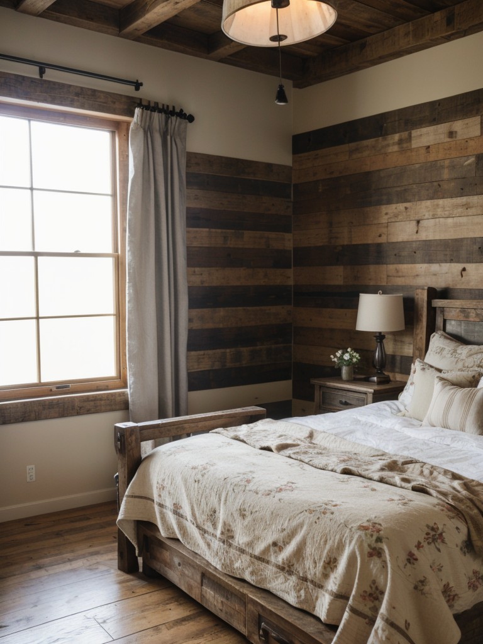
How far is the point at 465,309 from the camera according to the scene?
157 inches

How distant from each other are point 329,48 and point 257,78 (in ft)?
1.97

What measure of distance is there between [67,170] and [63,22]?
0.90 meters

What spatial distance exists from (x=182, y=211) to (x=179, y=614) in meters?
2.66

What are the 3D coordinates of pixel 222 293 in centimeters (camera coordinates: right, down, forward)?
(-14, -22, 485)

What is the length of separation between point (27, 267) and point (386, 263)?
2466mm

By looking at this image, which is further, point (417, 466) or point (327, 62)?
point (327, 62)

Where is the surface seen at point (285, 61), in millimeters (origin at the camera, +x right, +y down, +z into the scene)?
(340, -2002, 4891)

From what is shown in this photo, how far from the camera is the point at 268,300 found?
16.9ft

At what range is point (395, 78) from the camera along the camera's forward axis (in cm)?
446

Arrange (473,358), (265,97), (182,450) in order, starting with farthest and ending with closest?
(265,97)
(473,358)
(182,450)

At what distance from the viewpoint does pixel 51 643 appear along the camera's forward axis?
8.49ft

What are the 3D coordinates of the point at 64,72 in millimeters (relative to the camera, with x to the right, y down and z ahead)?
(-1122, -1580, 4035)

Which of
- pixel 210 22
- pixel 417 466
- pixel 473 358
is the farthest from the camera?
pixel 210 22

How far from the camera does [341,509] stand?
215 centimetres

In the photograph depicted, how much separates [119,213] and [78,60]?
1.00 metres

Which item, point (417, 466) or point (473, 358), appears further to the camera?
point (473, 358)

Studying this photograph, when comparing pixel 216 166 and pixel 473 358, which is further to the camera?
pixel 216 166

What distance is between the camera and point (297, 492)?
235 cm

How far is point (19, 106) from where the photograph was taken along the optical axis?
3.97 m

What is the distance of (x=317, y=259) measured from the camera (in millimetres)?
5082

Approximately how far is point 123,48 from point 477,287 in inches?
110

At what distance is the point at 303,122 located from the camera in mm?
5164
